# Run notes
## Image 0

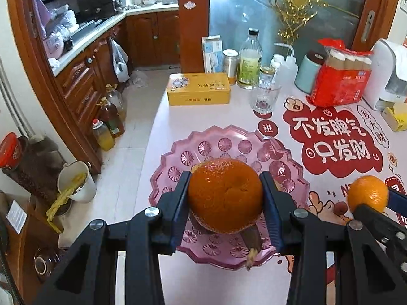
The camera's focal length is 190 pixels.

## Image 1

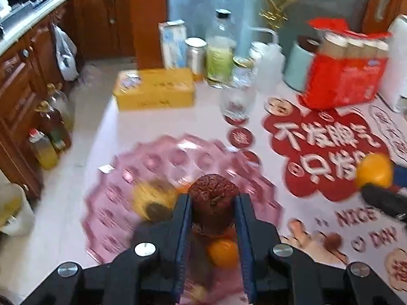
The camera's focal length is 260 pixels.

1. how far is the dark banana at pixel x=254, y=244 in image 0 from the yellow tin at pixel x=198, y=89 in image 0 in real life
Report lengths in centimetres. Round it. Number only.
42
